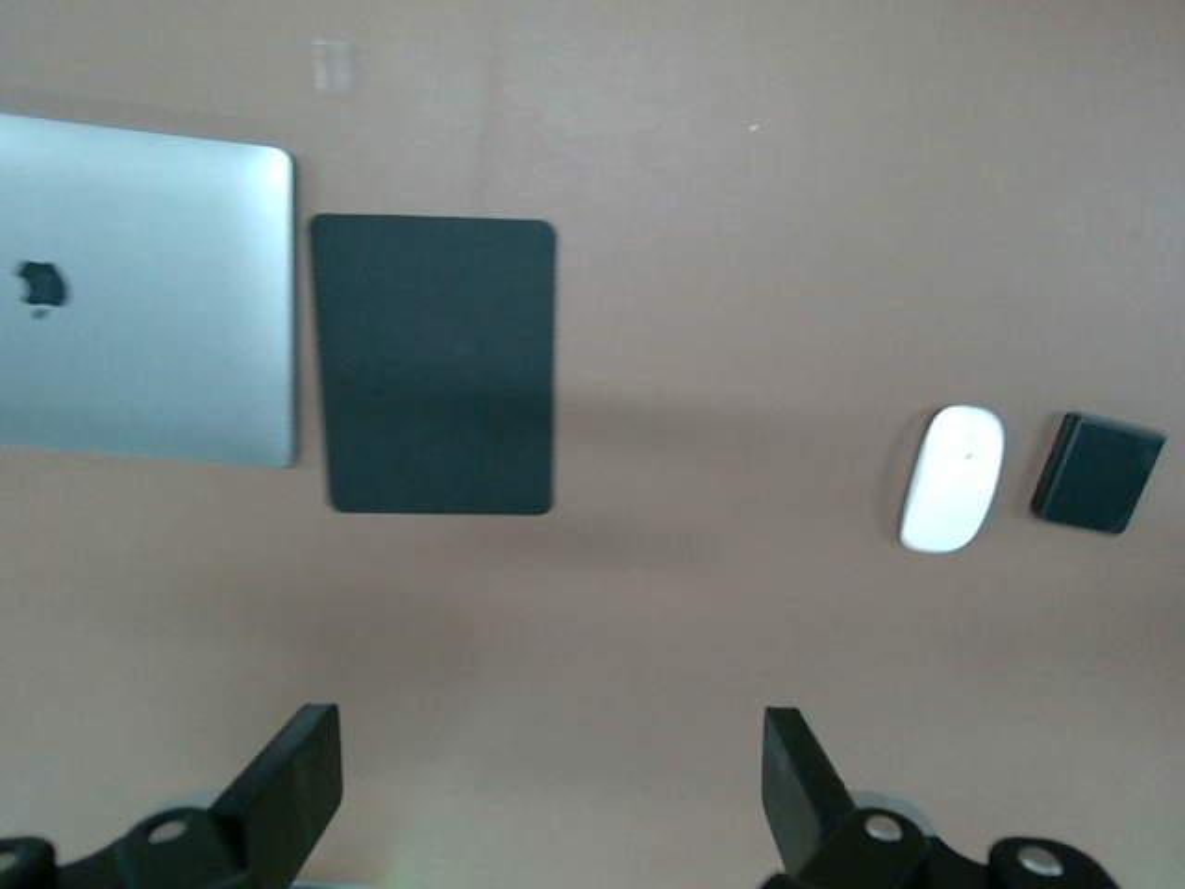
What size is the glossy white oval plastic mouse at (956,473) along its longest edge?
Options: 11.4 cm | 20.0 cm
11.4 cm

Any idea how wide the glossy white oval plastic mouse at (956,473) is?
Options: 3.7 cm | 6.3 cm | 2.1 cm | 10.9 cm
6.3 cm

